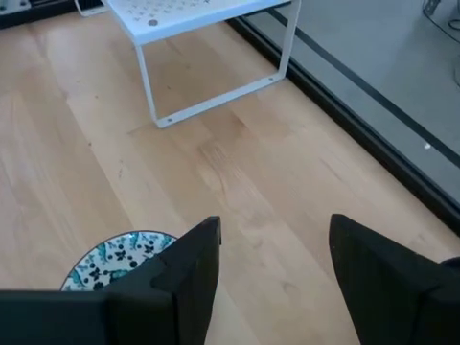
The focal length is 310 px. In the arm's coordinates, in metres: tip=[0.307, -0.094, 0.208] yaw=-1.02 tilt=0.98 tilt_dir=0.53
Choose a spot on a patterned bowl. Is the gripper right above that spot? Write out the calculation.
Patterned bowl: pixel (121, 253)
Spot straight below the gripper: (247, 333)
Offset right in the image ≈ -0.114 m
Offset up in the image ≈ 0.056 m
Image right, in the arm's axes = (cos(yaw), sin(yaw)) = (cos(-1.02), sin(-1.02)) = (0.523, -0.852)
Image up, in the arm's axes = (-sin(yaw), cos(yaw)) = (0.852, 0.523)
Move = offset right × image right + offset up × image up = -0.114 × (0.523, -0.852) + 0.056 × (0.852, 0.523) = (-0.012, 0.126) m
New position = tip + move = (0.307, -0.094) + (-0.012, 0.126) = (0.295, 0.032) m
Length of the move = √((-0.012)² + 0.126²) = 0.127 m
Lined up (within 0.02 m)? 0.127 ≥ 0.02, so no
